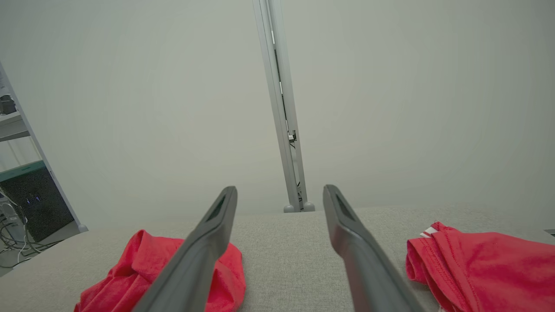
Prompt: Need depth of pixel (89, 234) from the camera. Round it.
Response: 21 inches from the camera.

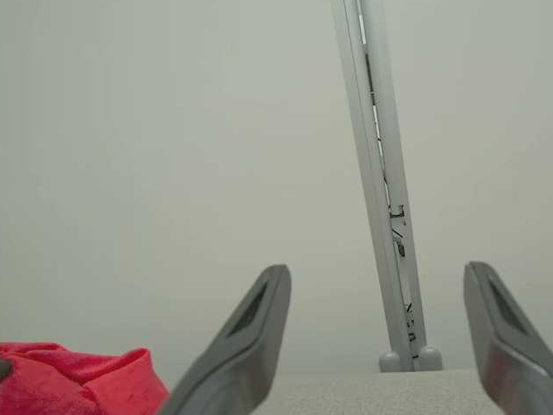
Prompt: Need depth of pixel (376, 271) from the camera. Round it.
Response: 28 inches from the camera.

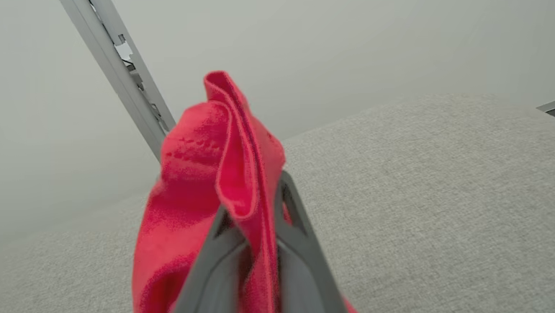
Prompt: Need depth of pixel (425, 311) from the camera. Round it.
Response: 8 inches from the camera.

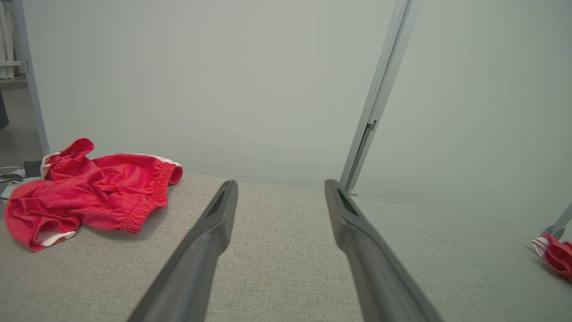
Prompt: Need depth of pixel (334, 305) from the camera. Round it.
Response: 9 inches from the camera.

